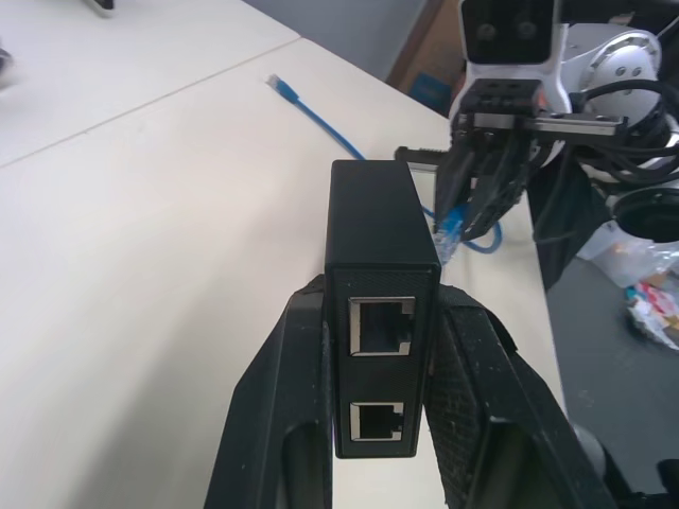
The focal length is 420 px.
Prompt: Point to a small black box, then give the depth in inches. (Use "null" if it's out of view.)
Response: (380,298), 3.0 inches

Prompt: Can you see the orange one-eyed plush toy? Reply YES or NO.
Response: NO

